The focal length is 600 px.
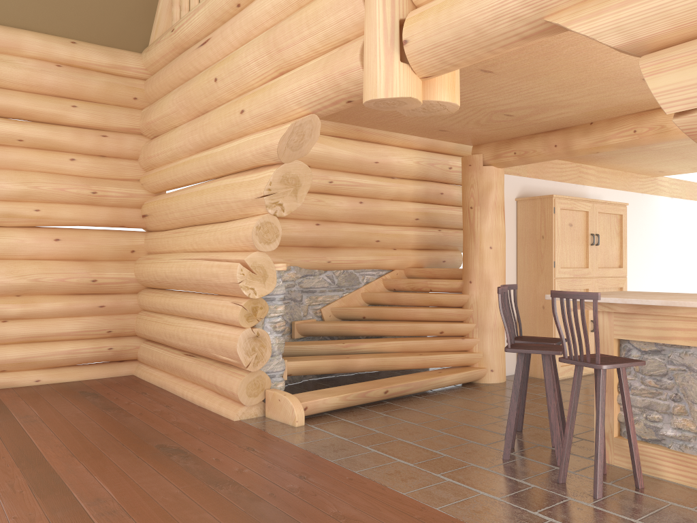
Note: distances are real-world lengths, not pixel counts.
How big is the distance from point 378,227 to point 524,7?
5295 mm

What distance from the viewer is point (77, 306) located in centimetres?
778

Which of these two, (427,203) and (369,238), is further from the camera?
(427,203)

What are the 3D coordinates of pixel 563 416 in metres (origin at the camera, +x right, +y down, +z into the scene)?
(1.85, 1.33, 5.19)

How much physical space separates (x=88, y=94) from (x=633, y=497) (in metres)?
7.50

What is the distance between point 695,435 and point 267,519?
292cm

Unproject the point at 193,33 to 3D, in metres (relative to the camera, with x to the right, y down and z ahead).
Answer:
(-1.78, -2.62, 6.94)

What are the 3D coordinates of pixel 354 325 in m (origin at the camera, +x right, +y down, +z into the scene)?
(0.08, 0.80, 7.57)

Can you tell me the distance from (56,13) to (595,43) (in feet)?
21.3

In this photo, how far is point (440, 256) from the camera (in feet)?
29.7

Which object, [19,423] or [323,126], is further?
[323,126]

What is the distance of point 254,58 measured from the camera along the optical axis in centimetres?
557

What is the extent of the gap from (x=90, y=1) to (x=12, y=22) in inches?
37.6

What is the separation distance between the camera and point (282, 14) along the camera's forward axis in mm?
5407

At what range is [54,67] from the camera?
24.9ft

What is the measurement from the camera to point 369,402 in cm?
644

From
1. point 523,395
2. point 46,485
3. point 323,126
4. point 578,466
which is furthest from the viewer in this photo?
point 323,126

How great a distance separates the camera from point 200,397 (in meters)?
6.42

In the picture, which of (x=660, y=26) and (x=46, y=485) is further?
(x=46, y=485)

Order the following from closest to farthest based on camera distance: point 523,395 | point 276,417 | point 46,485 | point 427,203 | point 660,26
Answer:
point 660,26 → point 46,485 → point 523,395 → point 276,417 → point 427,203

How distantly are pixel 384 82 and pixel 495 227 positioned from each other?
416cm

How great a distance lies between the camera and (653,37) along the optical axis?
2696 millimetres

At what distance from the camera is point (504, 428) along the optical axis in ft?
18.2
